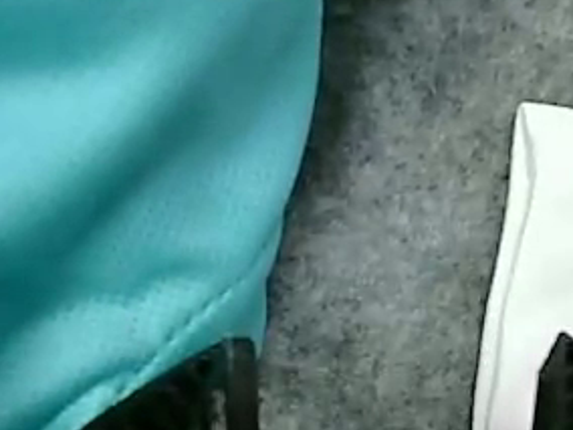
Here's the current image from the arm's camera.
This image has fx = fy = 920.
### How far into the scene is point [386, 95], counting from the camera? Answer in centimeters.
15.5 centimeters

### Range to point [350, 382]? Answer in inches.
6.0 inches

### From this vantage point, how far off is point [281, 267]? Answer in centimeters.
15.2 centimeters

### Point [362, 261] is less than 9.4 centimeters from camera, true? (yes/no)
no

